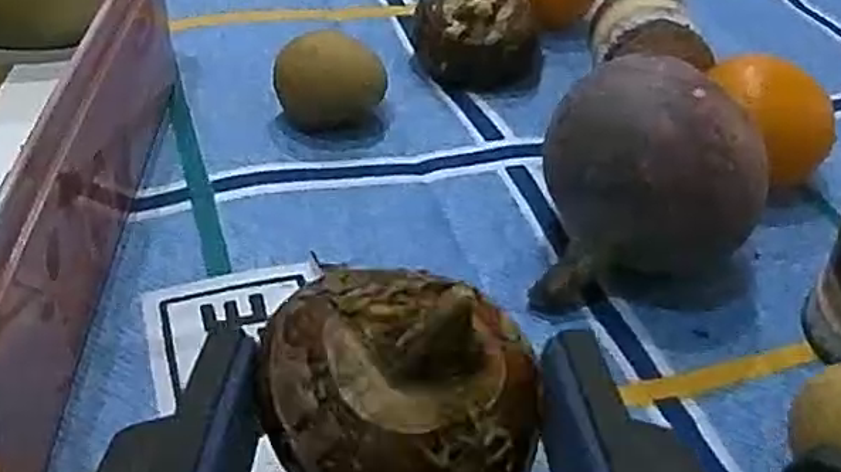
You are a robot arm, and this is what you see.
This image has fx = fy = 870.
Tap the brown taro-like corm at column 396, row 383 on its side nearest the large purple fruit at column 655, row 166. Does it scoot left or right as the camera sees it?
Left

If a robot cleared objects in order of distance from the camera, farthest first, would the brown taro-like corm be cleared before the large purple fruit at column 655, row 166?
No

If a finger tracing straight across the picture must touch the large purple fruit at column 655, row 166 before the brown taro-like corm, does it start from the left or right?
Right

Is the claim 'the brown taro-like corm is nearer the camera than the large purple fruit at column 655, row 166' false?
No

